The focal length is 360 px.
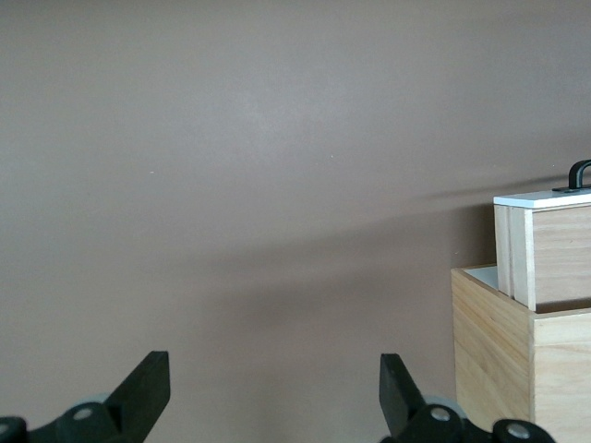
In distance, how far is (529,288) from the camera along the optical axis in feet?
1.352

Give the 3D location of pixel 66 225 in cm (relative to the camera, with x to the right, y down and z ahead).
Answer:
(-36.1, 0.0, 55.4)

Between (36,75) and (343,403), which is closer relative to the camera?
(36,75)

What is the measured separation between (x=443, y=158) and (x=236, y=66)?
34.4cm

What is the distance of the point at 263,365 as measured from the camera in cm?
60.1

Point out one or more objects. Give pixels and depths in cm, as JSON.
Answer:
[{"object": "drawer", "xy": [545, 244], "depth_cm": 45.0}]

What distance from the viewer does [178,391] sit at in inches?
23.73

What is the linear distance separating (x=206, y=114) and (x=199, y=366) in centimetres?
40.9

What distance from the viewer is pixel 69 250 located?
22.07 inches

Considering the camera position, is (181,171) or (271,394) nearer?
(181,171)

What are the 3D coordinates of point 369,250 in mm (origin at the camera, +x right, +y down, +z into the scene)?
(115, 40, 576)

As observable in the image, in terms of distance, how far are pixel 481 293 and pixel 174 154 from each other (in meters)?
0.491

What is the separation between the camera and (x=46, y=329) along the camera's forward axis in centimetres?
58.0

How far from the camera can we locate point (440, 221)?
57.2 cm

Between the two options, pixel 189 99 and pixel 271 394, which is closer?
pixel 189 99

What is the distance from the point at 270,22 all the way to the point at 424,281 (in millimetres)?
464

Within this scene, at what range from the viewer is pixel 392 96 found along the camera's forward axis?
0.540 m

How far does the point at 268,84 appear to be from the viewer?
53.1 cm
